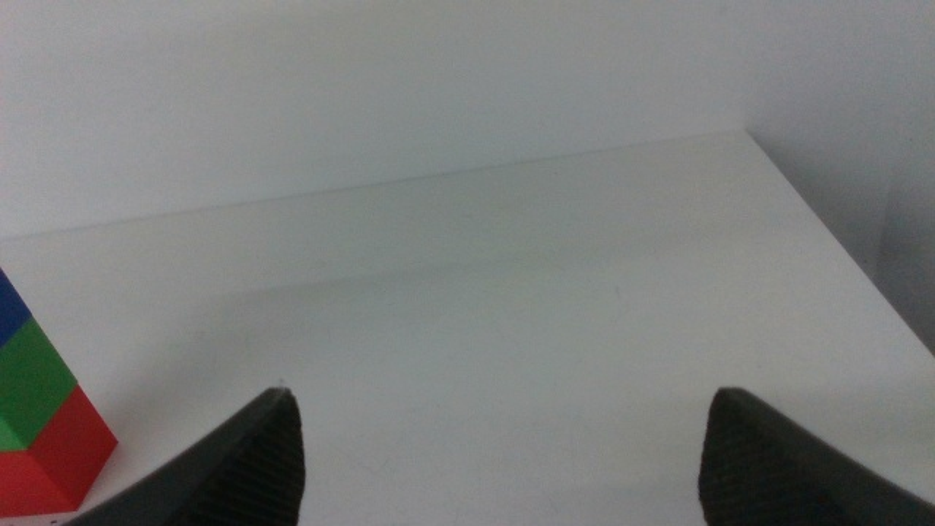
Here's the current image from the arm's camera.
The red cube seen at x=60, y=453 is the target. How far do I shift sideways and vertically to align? 22.6 cm to the left and 14.8 cm down
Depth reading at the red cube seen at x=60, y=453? 36.0 cm
